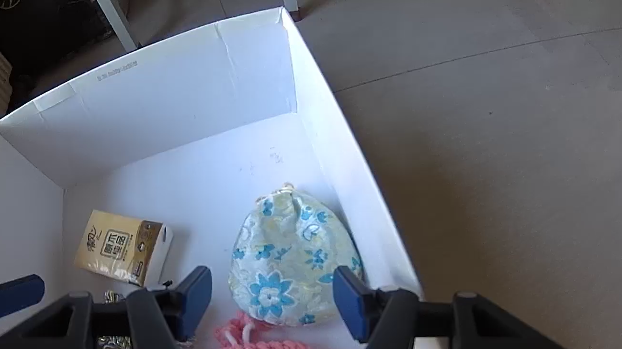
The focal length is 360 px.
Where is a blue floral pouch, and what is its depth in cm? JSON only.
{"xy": [291, 243], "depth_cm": 23.8}
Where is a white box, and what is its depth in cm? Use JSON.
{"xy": [198, 122], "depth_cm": 30.6}
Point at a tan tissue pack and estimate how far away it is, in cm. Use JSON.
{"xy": [127, 249], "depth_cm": 25.5}
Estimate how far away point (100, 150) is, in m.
0.297
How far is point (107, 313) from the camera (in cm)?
8.2
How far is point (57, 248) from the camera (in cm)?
28.8
